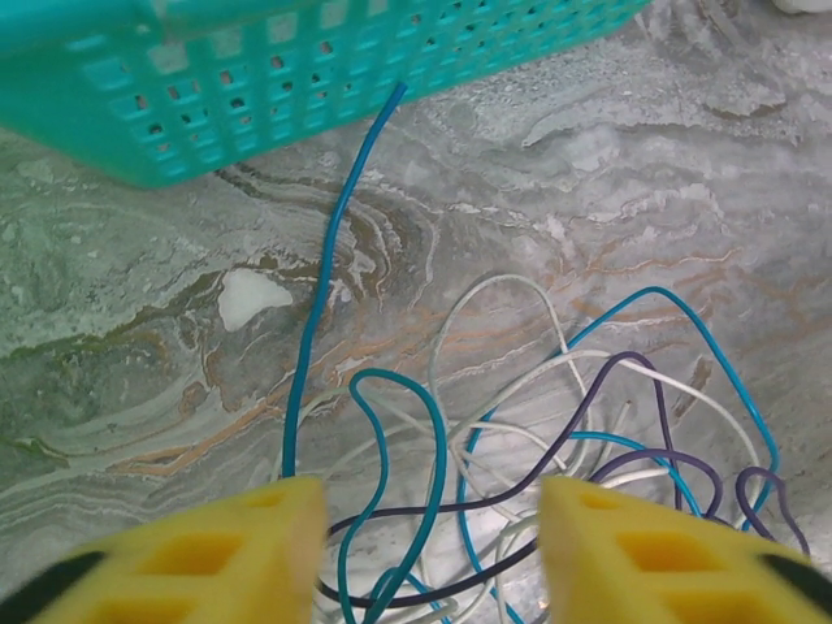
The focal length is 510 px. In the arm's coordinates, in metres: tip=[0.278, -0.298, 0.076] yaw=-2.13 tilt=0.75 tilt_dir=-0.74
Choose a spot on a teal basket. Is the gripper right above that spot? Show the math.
Teal basket: at (260, 91)
Spot straight below the gripper: (396, 490)
Gap right in the picture: about -0.039 m
Gap up in the picture: about 0.090 m
Picture right, in the arm's axes = (cos(yaw), sin(yaw)) = (cos(-2.13), sin(-2.13)) = (-0.531, -0.848)
Picture up, in the arm's axes = (-sin(yaw), cos(yaw)) = (0.848, -0.531)
Move = gap right * picture right + gap up * picture up = -0.039 * (-0.531, -0.848) + 0.090 * (0.848, -0.531) = (0.097, -0.015) m
Goal = tip + move = (0.278, -0.298) + (0.097, -0.015) = (0.375, -0.313) m
Distance to move = sqrt(0.097^2 + (-0.015)^2) = 0.098 m
Lined up (within 0.02 m)? 0.098 >= 0.02, so no
